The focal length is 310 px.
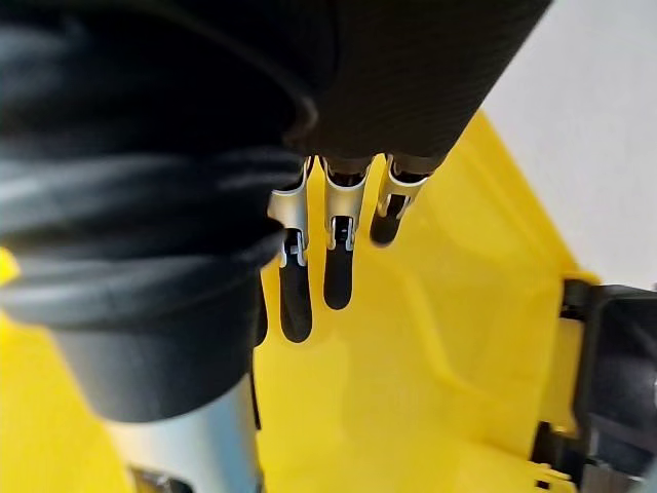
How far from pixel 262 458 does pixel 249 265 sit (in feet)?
0.460

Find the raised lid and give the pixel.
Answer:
[411,348]

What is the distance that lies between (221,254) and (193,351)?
0.69 inches

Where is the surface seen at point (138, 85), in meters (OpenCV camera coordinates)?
(-0.022, -0.021, 0.038)

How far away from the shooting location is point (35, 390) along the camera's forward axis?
11.5 centimetres

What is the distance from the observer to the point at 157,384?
0.168 ft

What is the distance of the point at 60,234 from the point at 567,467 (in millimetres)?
297

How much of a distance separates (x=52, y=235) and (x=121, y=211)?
0.010m

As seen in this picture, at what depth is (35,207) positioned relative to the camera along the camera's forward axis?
40mm

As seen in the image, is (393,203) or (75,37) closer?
(75,37)

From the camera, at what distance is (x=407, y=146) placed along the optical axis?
7.8 cm

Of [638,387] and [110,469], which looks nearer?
[110,469]

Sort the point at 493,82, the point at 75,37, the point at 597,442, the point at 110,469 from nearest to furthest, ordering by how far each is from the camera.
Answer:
the point at 75,37, the point at 493,82, the point at 110,469, the point at 597,442

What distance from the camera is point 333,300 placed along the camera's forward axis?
0.154 metres

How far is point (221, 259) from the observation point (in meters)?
0.050

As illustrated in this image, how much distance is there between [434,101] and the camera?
6.2 cm

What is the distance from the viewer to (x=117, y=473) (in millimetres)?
125

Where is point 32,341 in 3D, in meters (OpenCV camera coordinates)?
(-0.109, 0.031, 0.114)
